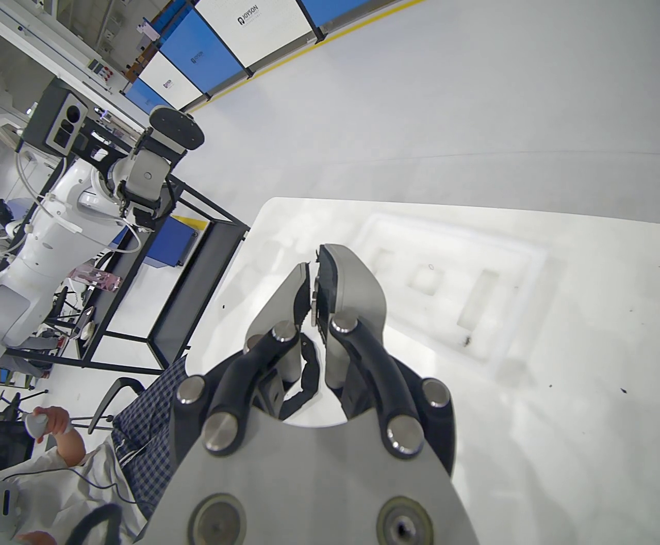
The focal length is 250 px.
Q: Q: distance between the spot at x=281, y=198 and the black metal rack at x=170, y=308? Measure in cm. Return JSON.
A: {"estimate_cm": 97.6}
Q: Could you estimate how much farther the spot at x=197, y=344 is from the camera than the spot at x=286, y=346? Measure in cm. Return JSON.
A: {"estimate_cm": 64.7}
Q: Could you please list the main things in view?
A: Gripper, white table, clear tray, robot arm, black rack, seated person, blue and white panels
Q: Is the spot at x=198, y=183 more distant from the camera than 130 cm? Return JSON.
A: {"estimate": true}
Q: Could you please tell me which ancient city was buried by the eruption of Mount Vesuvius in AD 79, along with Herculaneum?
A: Pompeii
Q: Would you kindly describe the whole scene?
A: A gripper reaches over a white table that holds a shallow, see-through tray. To the left are a white robot arm, a black metal rack and a seated person partly in view. Blue and white panels stand along the far side of a pale grey floor.
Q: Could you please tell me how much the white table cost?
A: Sorry, the photo can't show its price.
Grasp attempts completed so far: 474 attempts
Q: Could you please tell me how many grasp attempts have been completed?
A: 474 attempts
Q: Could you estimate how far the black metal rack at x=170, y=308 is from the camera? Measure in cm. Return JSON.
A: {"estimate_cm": 130.6}
